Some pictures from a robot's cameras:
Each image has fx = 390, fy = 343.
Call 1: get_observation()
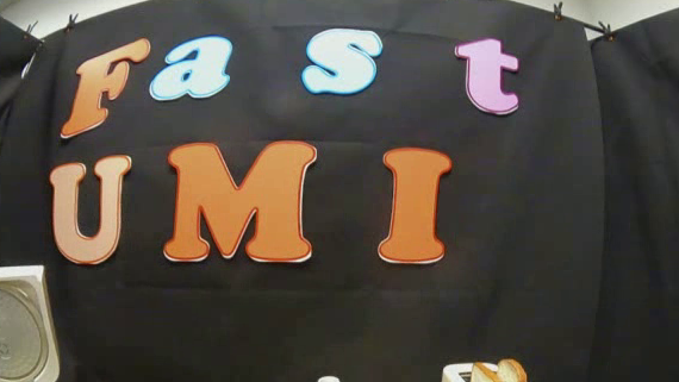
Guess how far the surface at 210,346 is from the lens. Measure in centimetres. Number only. 84.6
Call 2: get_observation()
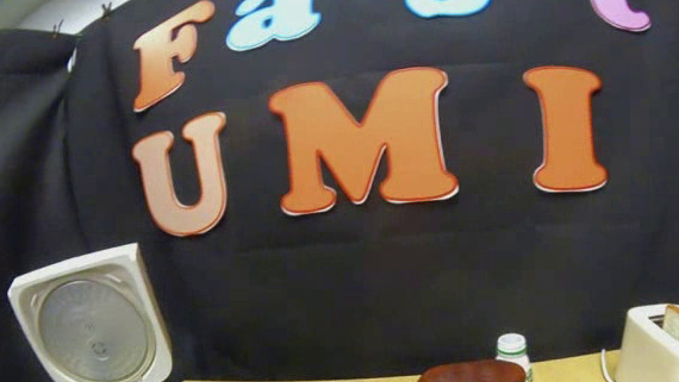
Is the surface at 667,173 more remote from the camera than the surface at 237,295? Nope.
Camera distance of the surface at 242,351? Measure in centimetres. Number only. 88.9
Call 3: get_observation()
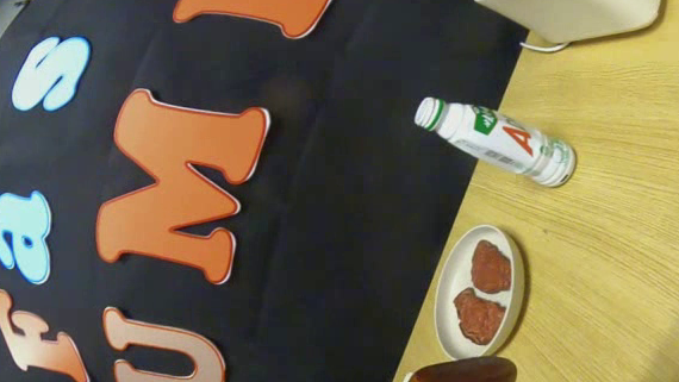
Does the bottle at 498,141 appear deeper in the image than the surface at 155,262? Nope.
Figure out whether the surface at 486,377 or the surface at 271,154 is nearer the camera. surface at 486,377
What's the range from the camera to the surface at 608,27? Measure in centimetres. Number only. 35.2
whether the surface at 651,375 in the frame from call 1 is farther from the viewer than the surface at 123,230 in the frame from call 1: Nope.
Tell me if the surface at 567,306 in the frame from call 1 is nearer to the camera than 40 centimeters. Nope.
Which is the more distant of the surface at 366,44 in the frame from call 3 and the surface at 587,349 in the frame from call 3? surface at 366,44 in the frame from call 3
